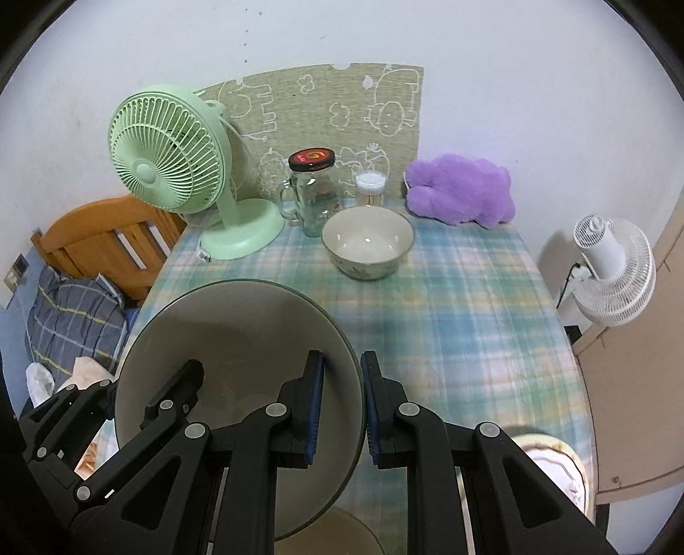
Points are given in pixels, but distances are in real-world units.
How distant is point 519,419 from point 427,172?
0.423 m

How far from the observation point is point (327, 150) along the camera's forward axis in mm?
373

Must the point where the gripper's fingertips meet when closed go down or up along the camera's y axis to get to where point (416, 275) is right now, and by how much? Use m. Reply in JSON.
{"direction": "up", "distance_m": 0.062}

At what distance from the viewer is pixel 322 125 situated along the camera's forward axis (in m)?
0.413

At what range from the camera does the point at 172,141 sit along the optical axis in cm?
22.0

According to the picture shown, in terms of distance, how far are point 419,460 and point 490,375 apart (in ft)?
0.939

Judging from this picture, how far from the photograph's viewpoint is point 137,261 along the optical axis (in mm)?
688

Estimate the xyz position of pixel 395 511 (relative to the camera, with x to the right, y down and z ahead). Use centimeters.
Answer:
(5.6, 22.2, 19.4)

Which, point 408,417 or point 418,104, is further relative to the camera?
point 418,104

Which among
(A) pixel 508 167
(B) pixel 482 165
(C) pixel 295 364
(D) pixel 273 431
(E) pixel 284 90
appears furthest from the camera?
(A) pixel 508 167

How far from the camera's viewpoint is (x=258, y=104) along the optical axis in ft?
1.233

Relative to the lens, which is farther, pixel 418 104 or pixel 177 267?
pixel 177 267

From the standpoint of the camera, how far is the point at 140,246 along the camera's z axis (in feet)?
1.994

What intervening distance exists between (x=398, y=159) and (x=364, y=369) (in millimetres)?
474

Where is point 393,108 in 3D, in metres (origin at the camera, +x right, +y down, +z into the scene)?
(0.095, -0.328, 0.380)

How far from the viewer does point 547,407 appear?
0.235 m

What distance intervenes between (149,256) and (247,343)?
743 millimetres

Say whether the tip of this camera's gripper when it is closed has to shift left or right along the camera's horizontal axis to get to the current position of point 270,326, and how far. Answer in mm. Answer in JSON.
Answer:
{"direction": "left", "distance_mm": 36}

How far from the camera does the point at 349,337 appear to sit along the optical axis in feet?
1.079

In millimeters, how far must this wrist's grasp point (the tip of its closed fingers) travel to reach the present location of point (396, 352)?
198

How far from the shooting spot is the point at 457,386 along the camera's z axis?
0.903ft

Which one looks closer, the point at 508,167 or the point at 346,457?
the point at 346,457

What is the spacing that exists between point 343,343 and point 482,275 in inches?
14.06

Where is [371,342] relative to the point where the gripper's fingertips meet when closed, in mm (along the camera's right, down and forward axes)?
(38, 25, 193)

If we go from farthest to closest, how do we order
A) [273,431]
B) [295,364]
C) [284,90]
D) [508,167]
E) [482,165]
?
[508,167] → [482,165] → [284,90] → [295,364] → [273,431]

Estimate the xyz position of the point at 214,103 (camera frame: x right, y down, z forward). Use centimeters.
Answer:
(-20.7, -31.3, 31.6)

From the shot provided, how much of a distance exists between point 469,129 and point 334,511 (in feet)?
2.034
